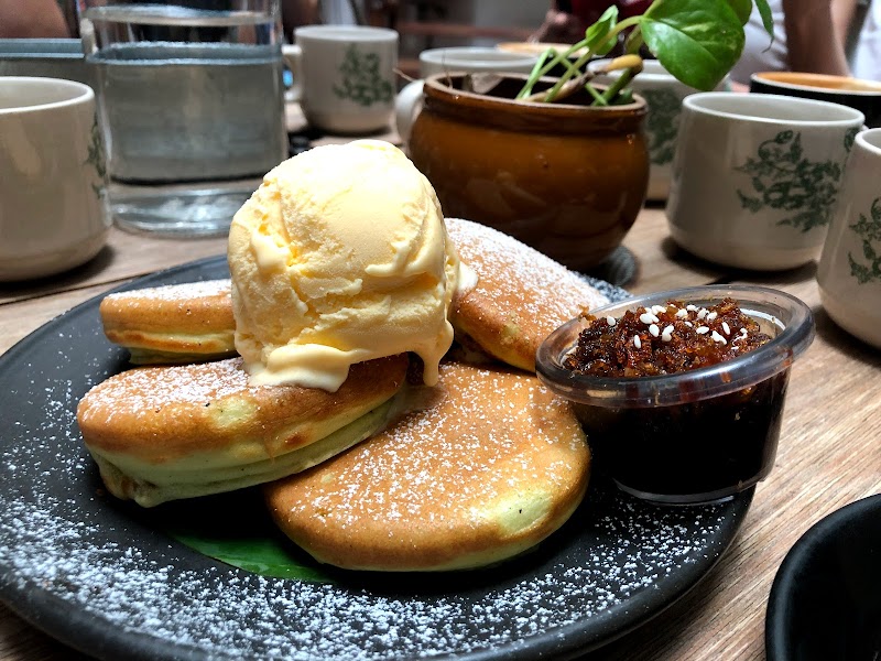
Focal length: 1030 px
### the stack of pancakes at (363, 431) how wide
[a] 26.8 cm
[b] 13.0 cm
b

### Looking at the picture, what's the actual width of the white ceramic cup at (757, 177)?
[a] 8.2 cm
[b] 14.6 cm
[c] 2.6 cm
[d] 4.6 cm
a

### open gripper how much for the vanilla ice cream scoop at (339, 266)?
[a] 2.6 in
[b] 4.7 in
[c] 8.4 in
a

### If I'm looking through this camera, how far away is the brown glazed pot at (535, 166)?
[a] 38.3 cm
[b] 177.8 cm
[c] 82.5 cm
a

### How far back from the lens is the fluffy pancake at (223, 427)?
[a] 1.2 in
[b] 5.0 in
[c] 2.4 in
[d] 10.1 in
d

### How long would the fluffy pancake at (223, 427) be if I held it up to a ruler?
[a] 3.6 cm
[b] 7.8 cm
b

